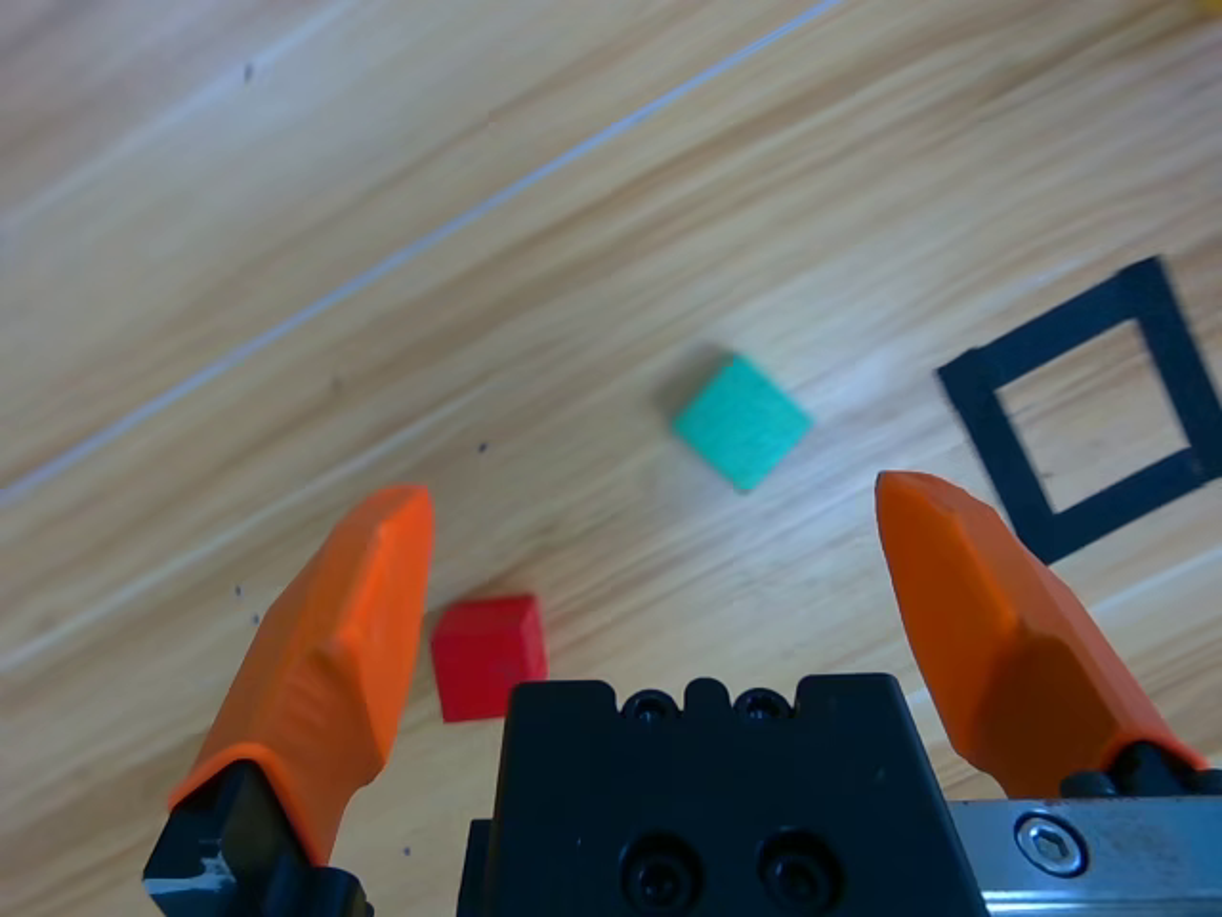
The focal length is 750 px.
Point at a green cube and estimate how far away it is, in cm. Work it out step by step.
Pixel: (739, 419)
Endpoints: (704, 389), (780, 459)
Apparent span = sqrt((780 - 704)**2 + (459 - 389)**2) = 103 px
Physical span ~ 4.0 cm
Depth = focal length * physical span / apparent span = 750 * 4.0 / 103 = 29.1 cm
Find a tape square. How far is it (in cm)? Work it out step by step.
Pixel: (1045, 327)
Endpoints: (986, 469), (1202, 357)
Apparent span = sqrt((1202 - 986)**2 + (469 - 357)**2) = 243 px
Physical span ~ 10.0 cm
Depth = focal length * physical span / apparent span = 750 * 10.0 / 243 = 30.9 cm
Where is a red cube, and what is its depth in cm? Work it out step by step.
Pixel: (489, 656)
Endpoints: (482, 599), (497, 716)
Apparent span = sqrt((497 - 482)**2 + (716 - 599)**2) = 118 px
Physical span ~ 5.3 cm
Depth = focal length * physical span / apparent span = 750 * 5.3 / 118 = 33.7 cm
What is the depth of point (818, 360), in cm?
32.4
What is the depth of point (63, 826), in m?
0.377
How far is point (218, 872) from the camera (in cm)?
7.3
